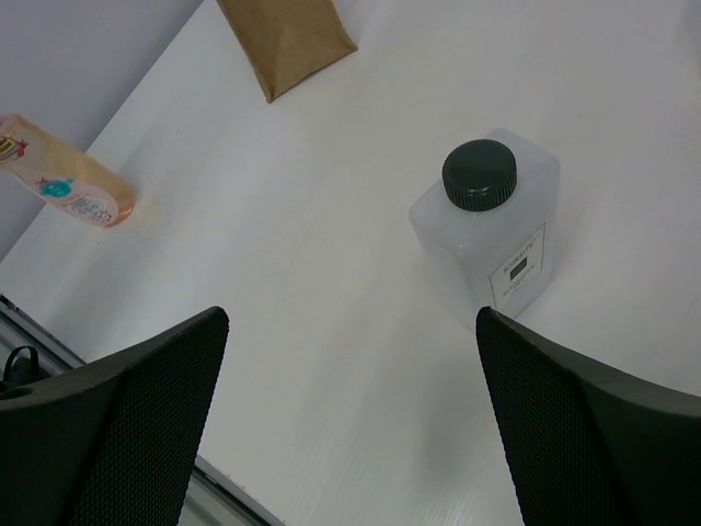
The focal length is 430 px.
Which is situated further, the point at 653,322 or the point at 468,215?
the point at 653,322

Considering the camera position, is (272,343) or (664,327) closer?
(664,327)

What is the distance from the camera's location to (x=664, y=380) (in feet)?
0.949

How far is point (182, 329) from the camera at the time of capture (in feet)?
0.395

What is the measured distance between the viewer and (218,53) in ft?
2.223

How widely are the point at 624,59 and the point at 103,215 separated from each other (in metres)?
0.624

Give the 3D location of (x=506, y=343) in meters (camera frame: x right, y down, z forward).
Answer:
(0.043, 0.022, 0.122)

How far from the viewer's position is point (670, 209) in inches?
13.21

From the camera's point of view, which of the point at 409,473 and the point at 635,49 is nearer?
the point at 409,473

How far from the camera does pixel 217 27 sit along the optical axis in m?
0.714

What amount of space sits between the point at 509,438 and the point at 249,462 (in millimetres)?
307

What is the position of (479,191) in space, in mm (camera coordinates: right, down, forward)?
(58, -36, 202)

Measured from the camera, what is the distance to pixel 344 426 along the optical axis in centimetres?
35.3

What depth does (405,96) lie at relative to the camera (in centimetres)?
49.0

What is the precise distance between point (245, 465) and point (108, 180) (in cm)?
39.9

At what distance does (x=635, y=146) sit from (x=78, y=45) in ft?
2.527

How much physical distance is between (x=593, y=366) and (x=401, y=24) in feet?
1.859

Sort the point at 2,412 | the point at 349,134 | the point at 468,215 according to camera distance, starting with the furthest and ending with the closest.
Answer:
the point at 349,134 → the point at 468,215 → the point at 2,412

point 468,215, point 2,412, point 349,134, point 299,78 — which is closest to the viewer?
point 2,412

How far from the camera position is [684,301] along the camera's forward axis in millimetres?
306

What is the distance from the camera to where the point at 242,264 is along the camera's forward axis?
468 millimetres

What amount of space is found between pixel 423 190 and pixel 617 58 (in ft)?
0.745

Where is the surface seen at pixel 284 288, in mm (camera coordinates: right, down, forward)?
(-72, 21, 434)
